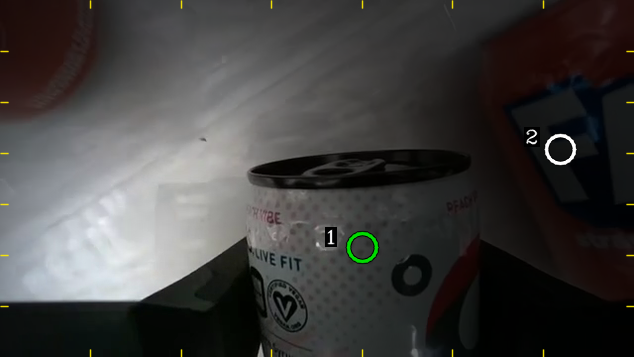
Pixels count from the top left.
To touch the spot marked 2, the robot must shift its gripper 0.049 meters to the right, 0.036 meters up and 0.021 meters back.
